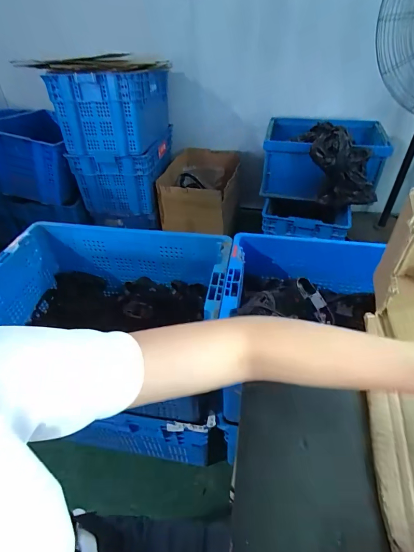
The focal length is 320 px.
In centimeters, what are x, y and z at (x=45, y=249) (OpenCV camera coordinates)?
(-48.3, -7.9, 94.7)

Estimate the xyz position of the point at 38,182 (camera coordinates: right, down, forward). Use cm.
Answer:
(-79.2, -43.9, 148.2)

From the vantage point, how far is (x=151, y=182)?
59.06 inches

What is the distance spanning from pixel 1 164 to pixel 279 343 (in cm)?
161.8

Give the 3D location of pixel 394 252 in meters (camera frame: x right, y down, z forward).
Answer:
(0.242, -0.030, 0.407)

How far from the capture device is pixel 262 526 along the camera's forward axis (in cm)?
27.4

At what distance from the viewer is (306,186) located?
1.423 m

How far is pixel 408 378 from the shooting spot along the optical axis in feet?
0.856

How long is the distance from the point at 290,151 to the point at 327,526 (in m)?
1.356

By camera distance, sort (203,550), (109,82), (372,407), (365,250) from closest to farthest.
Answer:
(372,407) < (203,550) < (365,250) < (109,82)

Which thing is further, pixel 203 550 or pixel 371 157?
pixel 371 157

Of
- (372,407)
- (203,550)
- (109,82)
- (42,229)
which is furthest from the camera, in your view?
(109,82)

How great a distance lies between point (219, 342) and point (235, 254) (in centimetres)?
49.9

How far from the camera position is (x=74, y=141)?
1.337m

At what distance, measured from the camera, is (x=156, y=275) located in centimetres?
96.1

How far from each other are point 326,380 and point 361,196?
1.167 metres

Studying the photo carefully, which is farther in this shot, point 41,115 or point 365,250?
point 41,115

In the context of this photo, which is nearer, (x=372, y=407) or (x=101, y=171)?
(x=372, y=407)

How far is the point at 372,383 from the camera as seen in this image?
0.907 ft

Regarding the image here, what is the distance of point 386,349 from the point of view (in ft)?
0.886

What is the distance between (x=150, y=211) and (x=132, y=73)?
607mm

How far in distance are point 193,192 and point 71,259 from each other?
72.0 centimetres

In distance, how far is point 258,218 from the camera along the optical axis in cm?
200.4
